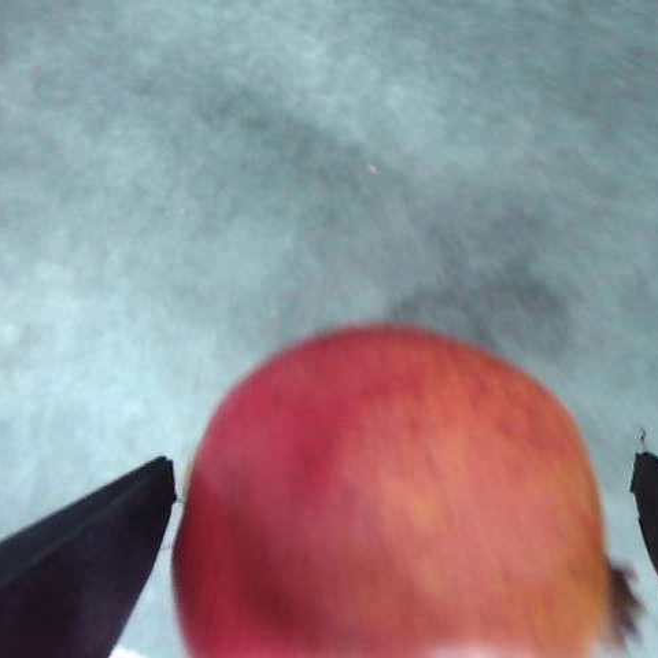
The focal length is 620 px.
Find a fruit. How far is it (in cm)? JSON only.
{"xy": [394, 501], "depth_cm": 8.8}
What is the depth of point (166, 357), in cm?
15.7
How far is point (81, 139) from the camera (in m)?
0.139
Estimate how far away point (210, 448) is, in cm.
10.5
